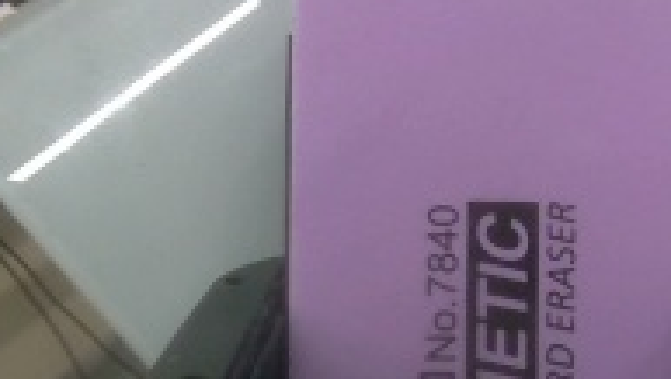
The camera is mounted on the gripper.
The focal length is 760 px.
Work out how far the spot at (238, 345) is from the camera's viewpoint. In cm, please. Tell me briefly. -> Looking through the camera, the spot at (238, 345) is about 7.2cm away.
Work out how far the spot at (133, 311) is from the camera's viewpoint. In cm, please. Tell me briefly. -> Looking through the camera, the spot at (133, 311) is about 11.5cm away.
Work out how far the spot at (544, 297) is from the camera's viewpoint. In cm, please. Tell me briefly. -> Looking through the camera, the spot at (544, 297) is about 7.7cm away.
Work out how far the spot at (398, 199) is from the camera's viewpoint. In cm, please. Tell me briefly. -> Looking through the camera, the spot at (398, 199) is about 7.9cm away.
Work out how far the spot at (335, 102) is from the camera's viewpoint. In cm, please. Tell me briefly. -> Looking through the camera, the spot at (335, 102) is about 8.1cm away.
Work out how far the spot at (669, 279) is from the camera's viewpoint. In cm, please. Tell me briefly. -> Looking through the camera, the spot at (669, 279) is about 7.7cm away.
